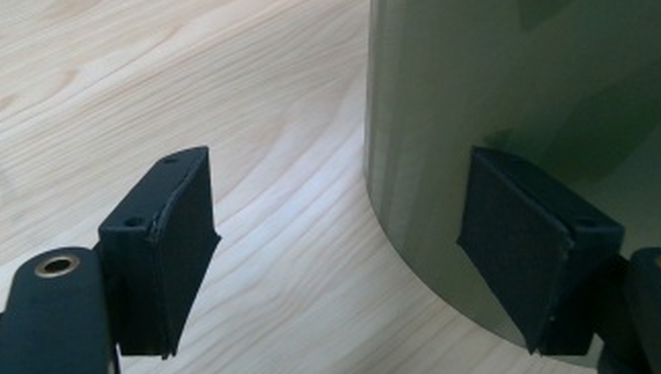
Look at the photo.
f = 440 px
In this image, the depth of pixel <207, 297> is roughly 159mm.
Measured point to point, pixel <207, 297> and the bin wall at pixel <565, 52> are 133mm apart.
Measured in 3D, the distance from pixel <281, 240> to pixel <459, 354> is 75mm.
